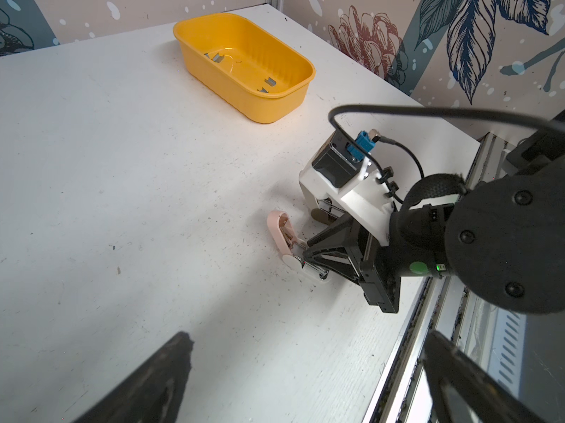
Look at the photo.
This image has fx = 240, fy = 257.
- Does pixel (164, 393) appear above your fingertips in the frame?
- No.
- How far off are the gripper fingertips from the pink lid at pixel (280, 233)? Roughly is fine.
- Looks like 17 centimetres.
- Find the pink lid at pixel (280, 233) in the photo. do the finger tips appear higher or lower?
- In the photo, the finger tips appear lower than the pink lid at pixel (280, 233).
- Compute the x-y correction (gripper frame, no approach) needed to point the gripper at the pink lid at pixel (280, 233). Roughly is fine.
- Go 3 centimetres left and 5 centimetres down.
